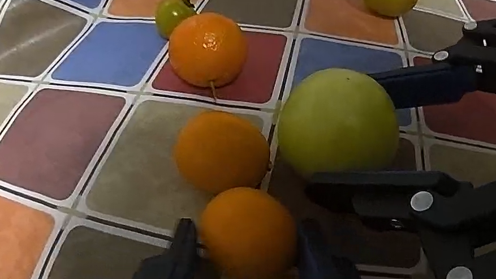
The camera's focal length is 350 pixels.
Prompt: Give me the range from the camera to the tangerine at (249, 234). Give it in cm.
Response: 10.5 cm

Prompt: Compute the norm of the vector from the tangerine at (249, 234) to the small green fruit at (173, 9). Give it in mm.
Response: 148 mm

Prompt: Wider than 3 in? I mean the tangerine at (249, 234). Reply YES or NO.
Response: NO

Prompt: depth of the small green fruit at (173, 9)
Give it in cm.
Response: 19.6 cm

